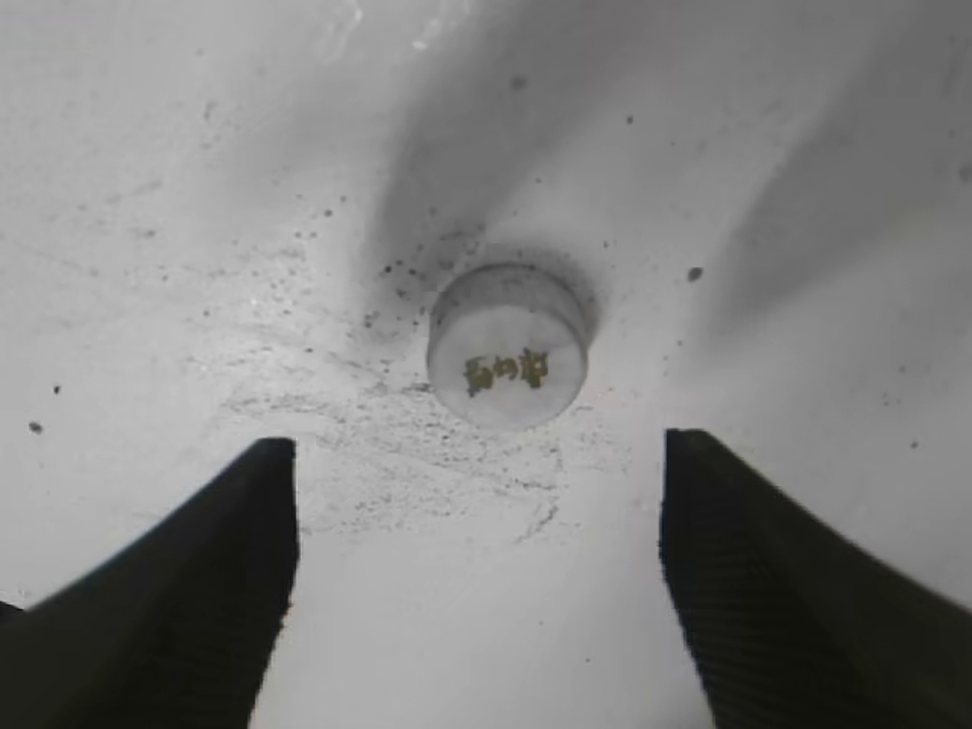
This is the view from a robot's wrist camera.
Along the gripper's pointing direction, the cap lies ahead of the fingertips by 1.6 centimetres.
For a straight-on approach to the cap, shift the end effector 0.5 centimetres right and 1.9 centimetres up.
